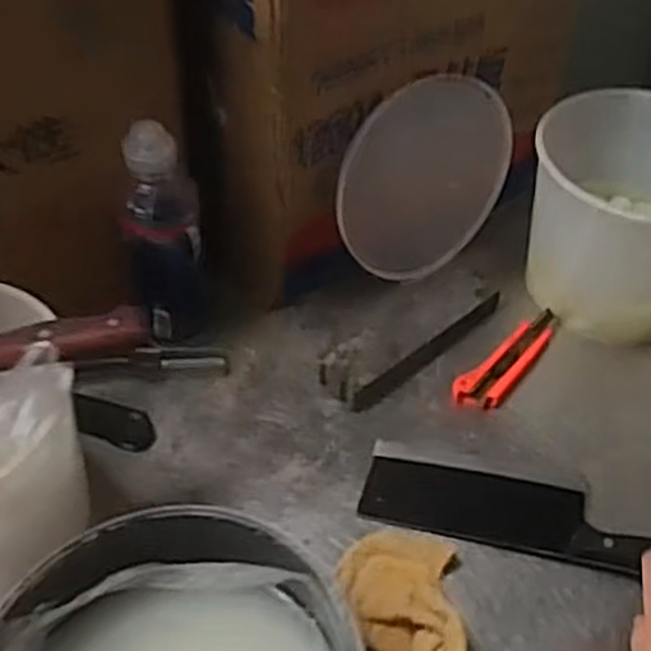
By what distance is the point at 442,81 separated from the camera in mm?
830

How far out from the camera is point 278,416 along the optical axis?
0.805 m

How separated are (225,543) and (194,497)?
12.0 centimetres

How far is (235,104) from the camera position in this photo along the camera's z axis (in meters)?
0.784

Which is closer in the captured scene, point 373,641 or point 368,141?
point 373,641

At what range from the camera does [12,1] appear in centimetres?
64.4

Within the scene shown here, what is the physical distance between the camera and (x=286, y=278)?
88.6 centimetres

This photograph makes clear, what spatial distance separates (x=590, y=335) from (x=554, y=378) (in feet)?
0.217

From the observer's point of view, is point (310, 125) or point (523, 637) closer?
point (523, 637)

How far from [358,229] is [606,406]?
0.296 meters

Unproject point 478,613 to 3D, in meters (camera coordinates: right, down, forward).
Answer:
(0.118, 0.220, 0.683)

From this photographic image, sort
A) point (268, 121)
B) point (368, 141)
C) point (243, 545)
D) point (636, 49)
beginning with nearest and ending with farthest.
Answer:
point (243, 545) → point (268, 121) → point (368, 141) → point (636, 49)

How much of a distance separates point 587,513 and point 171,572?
33.4cm

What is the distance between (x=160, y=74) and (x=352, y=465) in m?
0.365

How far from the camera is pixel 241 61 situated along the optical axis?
2.411 feet

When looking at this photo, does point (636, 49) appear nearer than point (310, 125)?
No

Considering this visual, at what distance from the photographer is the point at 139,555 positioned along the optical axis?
2.054 feet

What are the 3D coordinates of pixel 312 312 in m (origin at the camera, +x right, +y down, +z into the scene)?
(-0.012, -0.014, 0.902)

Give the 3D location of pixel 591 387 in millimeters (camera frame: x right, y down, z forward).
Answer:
(260, 61, 845)

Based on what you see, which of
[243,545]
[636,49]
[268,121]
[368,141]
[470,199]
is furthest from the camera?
[636,49]

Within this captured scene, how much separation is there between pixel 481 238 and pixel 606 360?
0.611 feet

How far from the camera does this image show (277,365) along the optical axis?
84.2 cm

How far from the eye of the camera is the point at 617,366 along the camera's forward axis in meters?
0.863
